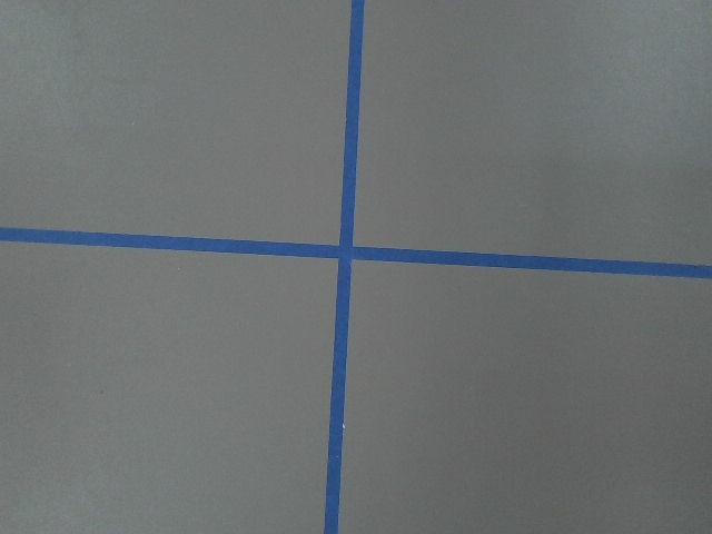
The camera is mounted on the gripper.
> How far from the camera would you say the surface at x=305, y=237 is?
Approximately 15.2 in
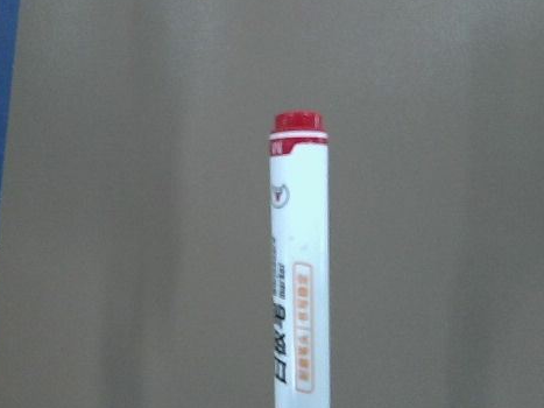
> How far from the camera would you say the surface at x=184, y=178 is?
Approximately 9.9 in
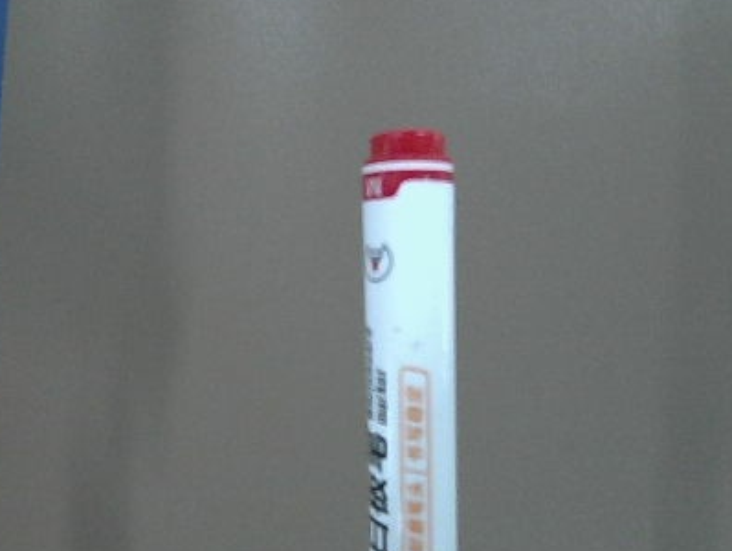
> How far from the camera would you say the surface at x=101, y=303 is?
Approximately 10.2 in
